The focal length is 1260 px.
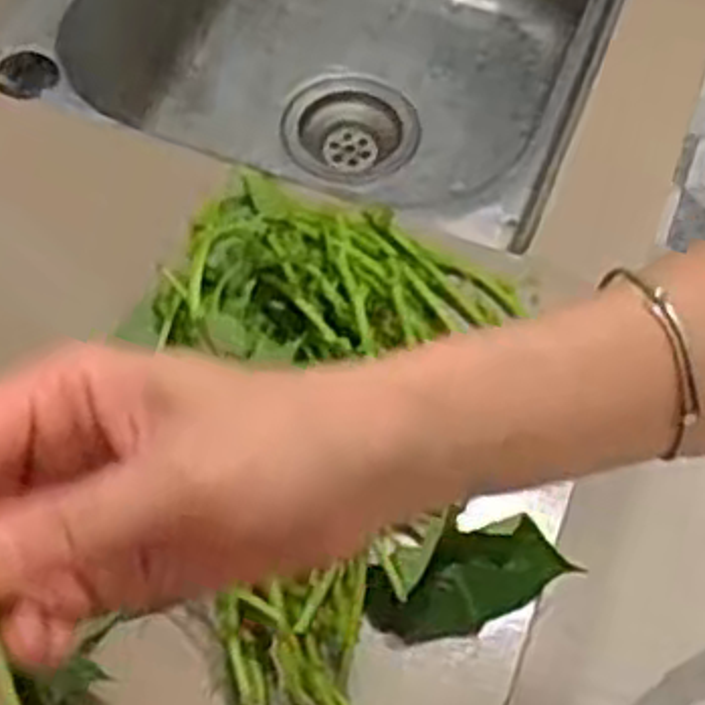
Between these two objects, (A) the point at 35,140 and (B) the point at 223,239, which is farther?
(A) the point at 35,140

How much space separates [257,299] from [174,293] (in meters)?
0.043

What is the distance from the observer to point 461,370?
35.6 centimetres

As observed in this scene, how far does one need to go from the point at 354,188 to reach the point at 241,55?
0.551 ft

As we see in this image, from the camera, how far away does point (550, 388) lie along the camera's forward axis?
0.365 meters

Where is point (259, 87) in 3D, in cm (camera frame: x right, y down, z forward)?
(-7.8, -22.2, 105.9)

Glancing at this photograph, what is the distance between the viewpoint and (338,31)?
3.488ft

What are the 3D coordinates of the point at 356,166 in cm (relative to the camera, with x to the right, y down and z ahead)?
(0.3, -15.1, 102.2)

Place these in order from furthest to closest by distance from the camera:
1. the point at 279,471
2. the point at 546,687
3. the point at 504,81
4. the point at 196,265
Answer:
the point at 504,81 → the point at 196,265 → the point at 546,687 → the point at 279,471

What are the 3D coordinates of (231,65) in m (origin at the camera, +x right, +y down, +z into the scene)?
(-0.101, -0.239, 1.049)

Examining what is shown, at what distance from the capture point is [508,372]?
1.186ft

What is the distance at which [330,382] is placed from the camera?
0.340m

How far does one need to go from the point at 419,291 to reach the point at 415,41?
45.5 centimetres

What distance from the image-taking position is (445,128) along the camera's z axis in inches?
38.81

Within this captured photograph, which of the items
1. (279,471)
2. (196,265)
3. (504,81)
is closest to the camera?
(279,471)

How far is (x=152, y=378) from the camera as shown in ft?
1.059

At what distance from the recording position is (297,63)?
3.478 ft

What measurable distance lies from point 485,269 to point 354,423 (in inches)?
14.48

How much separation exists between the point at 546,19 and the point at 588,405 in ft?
2.408

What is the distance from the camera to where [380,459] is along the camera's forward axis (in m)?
0.337

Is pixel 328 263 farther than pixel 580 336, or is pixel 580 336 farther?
pixel 328 263

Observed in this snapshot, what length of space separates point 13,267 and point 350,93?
0.320 metres
